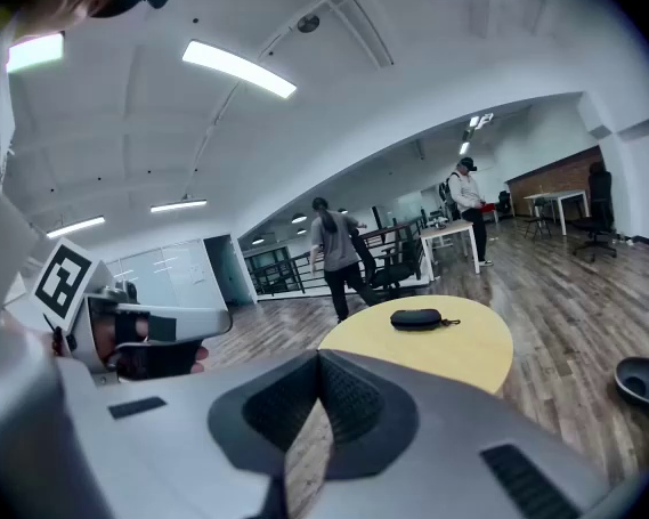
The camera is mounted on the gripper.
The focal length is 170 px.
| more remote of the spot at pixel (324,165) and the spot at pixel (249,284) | the spot at pixel (249,284) |
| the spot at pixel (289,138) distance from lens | 3.0m |
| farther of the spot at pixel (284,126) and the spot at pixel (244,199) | the spot at pixel (244,199) |
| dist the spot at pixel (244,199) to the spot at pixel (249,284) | 2.5m |
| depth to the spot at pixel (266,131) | 3.0m |
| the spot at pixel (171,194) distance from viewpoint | 3.2m |
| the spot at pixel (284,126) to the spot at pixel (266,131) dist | 0.4m |
